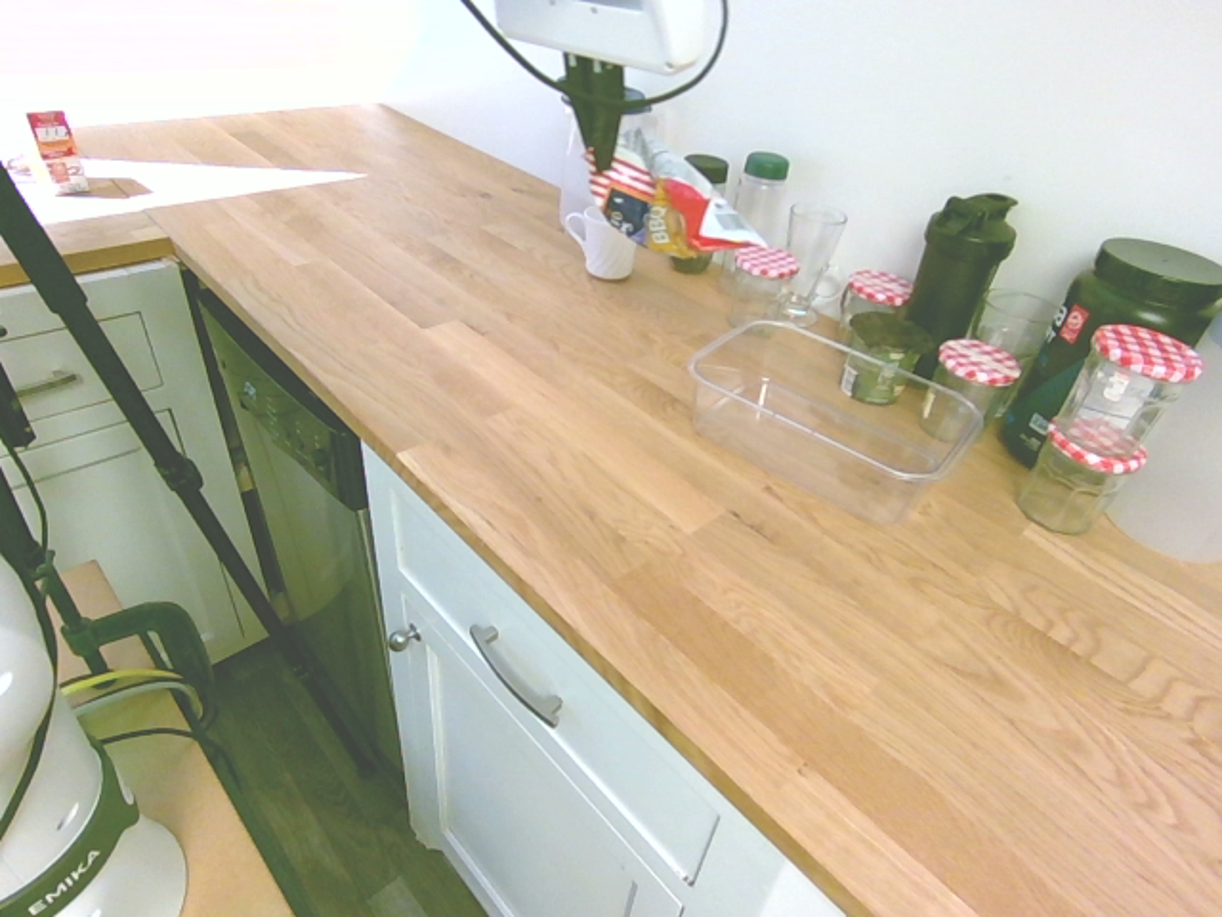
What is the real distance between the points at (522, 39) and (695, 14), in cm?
16.9
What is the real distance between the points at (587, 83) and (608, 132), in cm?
4.2
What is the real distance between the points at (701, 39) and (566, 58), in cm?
12.6
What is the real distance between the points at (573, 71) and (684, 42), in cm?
11.9
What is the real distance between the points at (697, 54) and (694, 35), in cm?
1.4
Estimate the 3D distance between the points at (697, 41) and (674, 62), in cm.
2.6
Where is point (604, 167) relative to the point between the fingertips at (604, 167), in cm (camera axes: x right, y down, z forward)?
0.0, 0.4, -1.1
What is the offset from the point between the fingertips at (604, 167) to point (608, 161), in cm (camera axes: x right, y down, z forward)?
0.3, 0.0, -1.2
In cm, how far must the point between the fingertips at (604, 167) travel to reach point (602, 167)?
1.4
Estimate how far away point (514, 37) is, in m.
0.62
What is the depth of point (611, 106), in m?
0.61
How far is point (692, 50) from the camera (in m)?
0.53
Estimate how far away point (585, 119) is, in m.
0.63
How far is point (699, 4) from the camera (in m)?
0.52
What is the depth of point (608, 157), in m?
0.65
